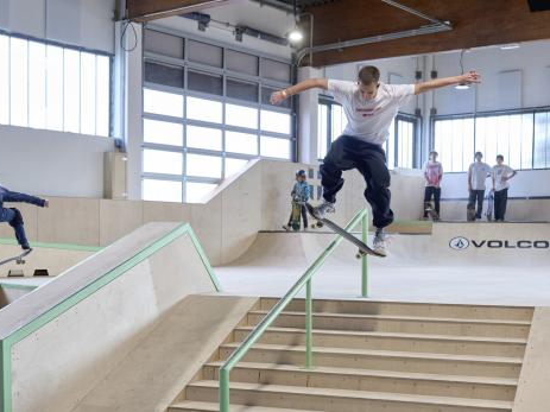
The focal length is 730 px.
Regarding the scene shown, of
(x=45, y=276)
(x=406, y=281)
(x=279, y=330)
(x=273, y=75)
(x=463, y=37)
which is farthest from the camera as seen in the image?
(x=273, y=75)

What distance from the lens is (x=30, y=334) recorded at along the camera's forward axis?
5.59m

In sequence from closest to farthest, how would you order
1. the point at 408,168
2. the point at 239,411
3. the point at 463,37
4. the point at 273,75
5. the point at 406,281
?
the point at 239,411
the point at 406,281
the point at 463,37
the point at 273,75
the point at 408,168

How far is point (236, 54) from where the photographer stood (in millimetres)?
18979

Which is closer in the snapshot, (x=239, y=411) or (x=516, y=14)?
(x=239, y=411)

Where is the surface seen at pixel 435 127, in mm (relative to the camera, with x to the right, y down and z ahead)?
(5239, -2561, 23797)

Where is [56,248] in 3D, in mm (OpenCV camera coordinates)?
(-3751, 734, 12648)

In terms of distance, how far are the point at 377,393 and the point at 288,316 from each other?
1567mm

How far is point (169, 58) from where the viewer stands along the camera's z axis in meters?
17.2

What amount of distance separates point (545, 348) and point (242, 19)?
14.7 metres

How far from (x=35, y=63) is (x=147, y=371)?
1018cm

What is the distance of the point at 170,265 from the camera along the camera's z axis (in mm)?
7451

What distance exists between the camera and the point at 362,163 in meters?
7.23

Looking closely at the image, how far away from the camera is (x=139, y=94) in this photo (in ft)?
53.5

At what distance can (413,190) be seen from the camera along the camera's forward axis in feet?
72.5

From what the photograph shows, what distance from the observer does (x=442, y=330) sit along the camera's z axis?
638cm

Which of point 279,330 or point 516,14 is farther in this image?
point 516,14

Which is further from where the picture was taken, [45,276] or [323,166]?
[45,276]

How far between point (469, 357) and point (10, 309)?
377 cm

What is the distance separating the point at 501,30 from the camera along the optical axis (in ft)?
47.4

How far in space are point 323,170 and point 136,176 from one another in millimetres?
9549

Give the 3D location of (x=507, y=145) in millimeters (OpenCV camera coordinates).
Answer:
(7104, -1849, 22177)

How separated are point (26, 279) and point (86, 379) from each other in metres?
5.79
